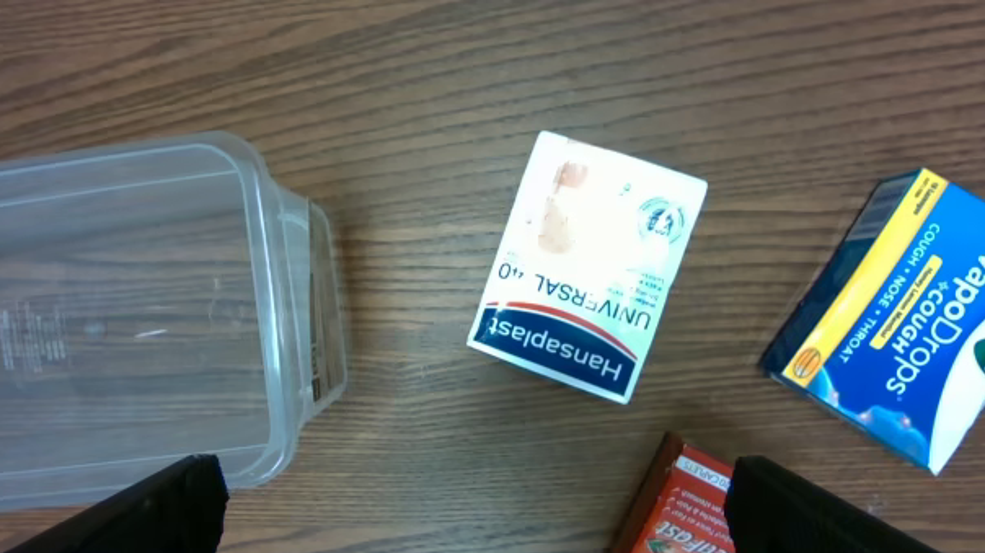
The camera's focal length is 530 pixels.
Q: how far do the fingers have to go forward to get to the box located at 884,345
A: 132 millimeters
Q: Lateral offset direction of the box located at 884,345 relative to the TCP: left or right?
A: Right
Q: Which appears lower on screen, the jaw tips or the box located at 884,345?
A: The jaw tips
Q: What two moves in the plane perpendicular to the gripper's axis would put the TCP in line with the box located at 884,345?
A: Right 185 millimeters, then down 48 millimeters
